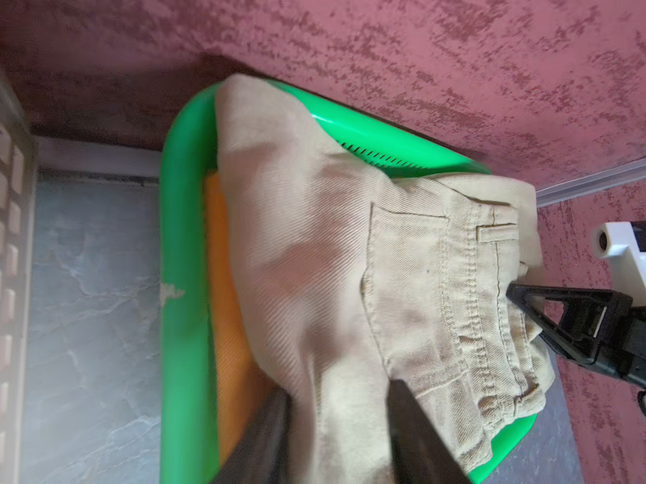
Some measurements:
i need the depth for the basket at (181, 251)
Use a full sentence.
Looking through the camera, the basket at (181, 251) is about 0.121 metres away.
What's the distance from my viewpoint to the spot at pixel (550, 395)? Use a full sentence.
The spot at pixel (550, 395) sits 0.520 metres from the camera.
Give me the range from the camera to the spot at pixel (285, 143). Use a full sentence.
The camera's distance to the spot at pixel (285, 143) comes out to 0.134 metres.
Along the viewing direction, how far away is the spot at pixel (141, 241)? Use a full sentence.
Seen from the camera, the spot at pixel (141, 241) lies at a depth of 0.201 metres.
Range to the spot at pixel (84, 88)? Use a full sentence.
The scene depth at the spot at pixel (84, 88) is 0.165 metres.
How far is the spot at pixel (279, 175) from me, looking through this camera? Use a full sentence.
The estimated depth of the spot at pixel (279, 175) from the camera is 0.124 metres.
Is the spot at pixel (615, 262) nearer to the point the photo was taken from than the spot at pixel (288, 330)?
no
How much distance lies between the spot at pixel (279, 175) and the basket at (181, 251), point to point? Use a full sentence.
The straight-line distance between the spot at pixel (279, 175) and the basket at (181, 251) is 0.052 metres.
